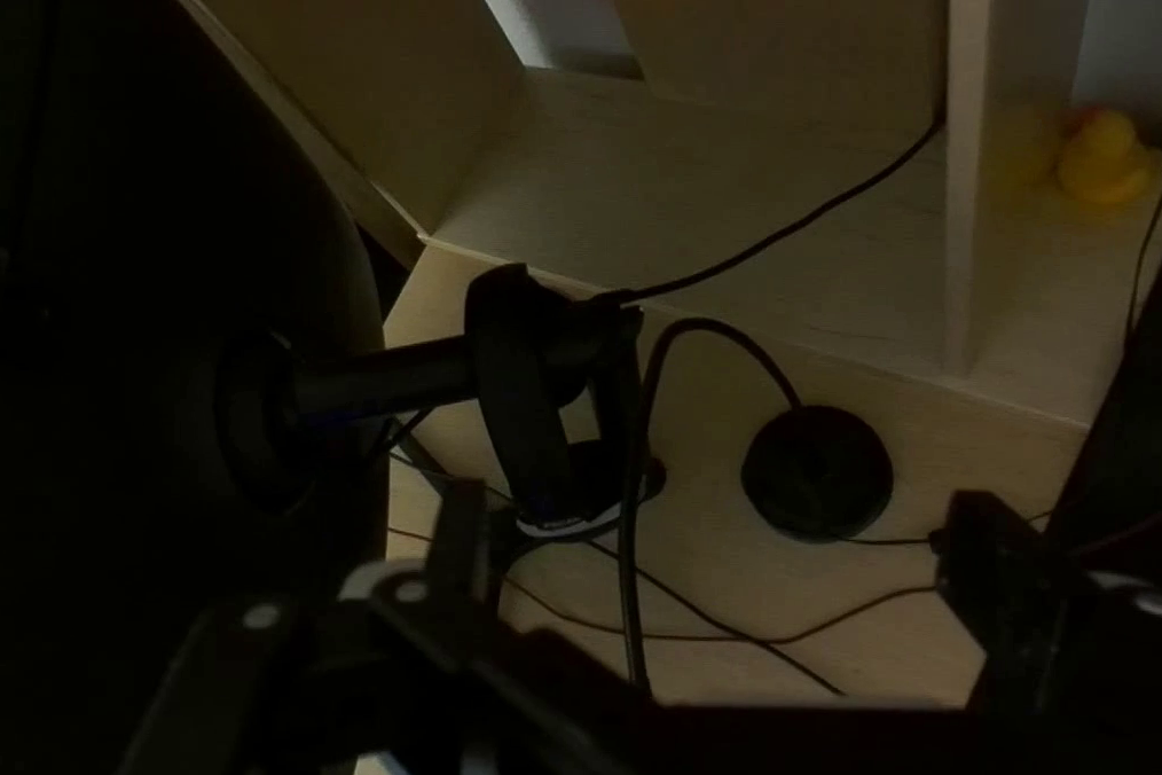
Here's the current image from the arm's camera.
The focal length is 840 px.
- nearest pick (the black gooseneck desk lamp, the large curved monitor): the large curved monitor
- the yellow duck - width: 0.07 meters
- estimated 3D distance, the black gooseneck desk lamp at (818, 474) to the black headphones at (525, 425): 0.31 meters
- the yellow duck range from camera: 0.70 meters
